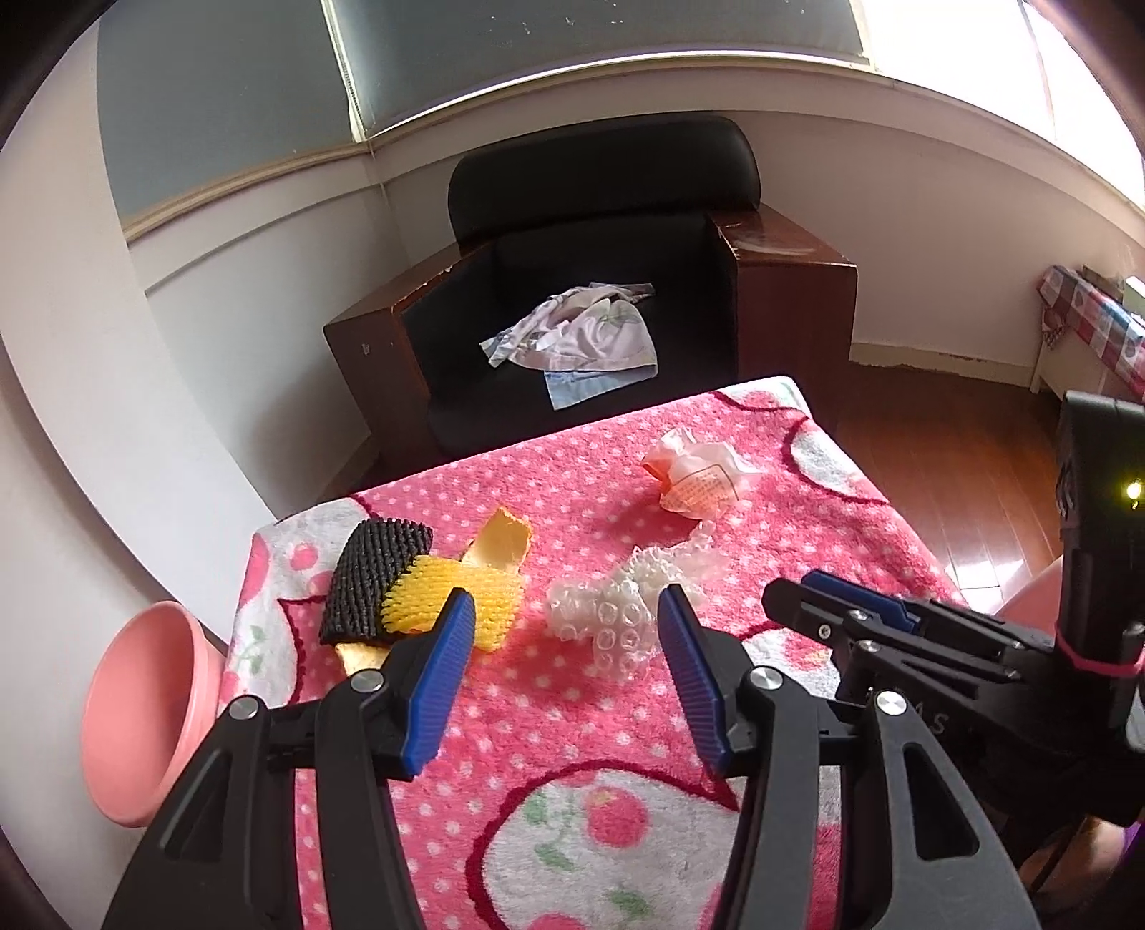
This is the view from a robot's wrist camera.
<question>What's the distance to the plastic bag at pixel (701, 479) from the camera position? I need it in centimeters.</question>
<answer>26.2 centimeters.</answer>
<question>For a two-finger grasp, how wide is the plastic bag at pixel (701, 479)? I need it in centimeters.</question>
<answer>6.4 centimeters.</answer>
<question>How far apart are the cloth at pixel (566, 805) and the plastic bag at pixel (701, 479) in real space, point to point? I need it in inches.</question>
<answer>7.8 inches.</answer>
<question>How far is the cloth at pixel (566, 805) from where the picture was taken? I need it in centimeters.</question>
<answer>17.1 centimeters.</answer>
